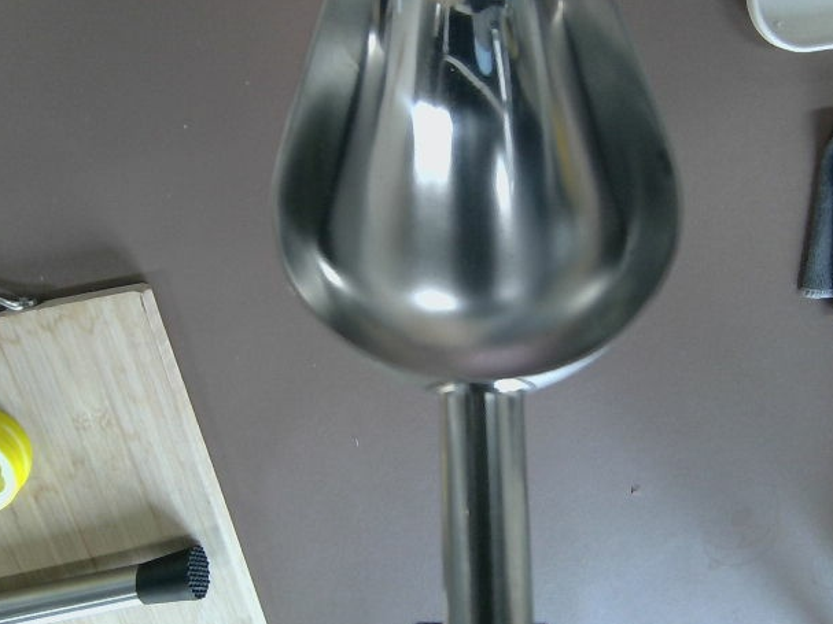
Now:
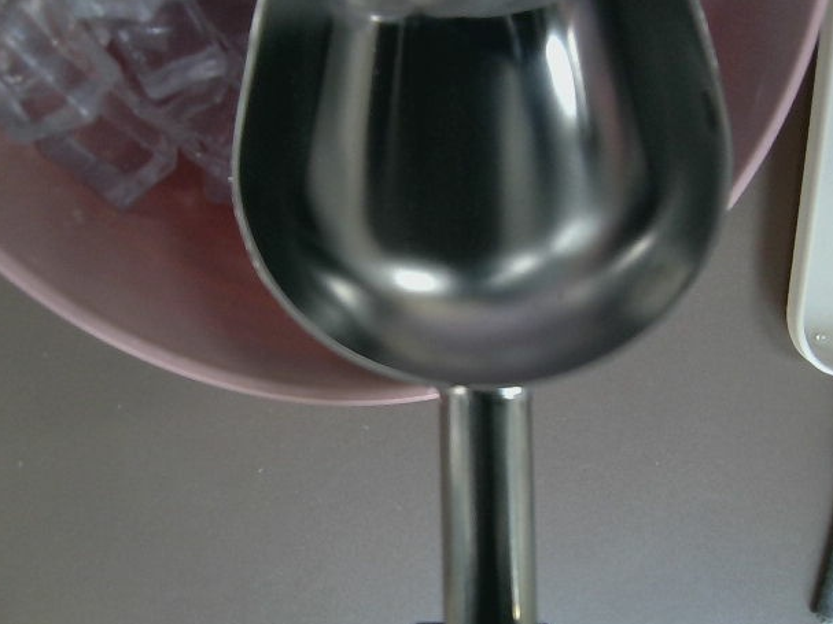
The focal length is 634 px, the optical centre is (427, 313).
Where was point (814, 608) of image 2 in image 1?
[800, 284]
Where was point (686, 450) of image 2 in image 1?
[673, 129]
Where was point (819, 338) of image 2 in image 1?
[780, 24]
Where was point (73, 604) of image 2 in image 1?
[223, 239]
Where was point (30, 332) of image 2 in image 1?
[189, 24]
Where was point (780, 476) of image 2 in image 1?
[757, 156]
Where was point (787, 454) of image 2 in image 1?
[762, 135]
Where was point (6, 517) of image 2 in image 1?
[178, 168]
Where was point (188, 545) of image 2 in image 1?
hidden
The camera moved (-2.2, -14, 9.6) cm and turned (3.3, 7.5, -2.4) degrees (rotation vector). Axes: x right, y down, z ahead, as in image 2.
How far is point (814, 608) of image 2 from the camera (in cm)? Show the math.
Match in image 1: (800, 284)
Lens distortion: small
With the camera's turn undone = (800, 284) rotated by (-3.3, -7.5, 2.4) degrees = (696, 334)
Disparity in y = 334 - 608 = -274 px
Pixels from centre = 334 - 313 = 21 px
Depth = (focal length · move down - pixels from centre · move ahead) / disparity = (634 · (-14) - 21 · 9.6) / (-274) = (-8876 - 201.6) / (-274) = -9077.6 / (-274) = 33.1 cm
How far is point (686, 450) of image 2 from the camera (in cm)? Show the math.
Match in image 1: (673, 129)
Lens distortion: small
With the camera's turn undone = (673, 129) rotated by (-3.3, -7.5, 2.4) degrees = (585, 183)
Disparity in y = 183 - 450 = -267 px
Pixels from centre = 183 - 313 = -130 px
Depth = (focal length · move down - pixels from centre · move ahead) / disparity = (634 · (-14) - (-130) · 9.6) / (-267) = (-8876 - (-1248)) / (-267) = -7628 / (-267) = 28.6 cm
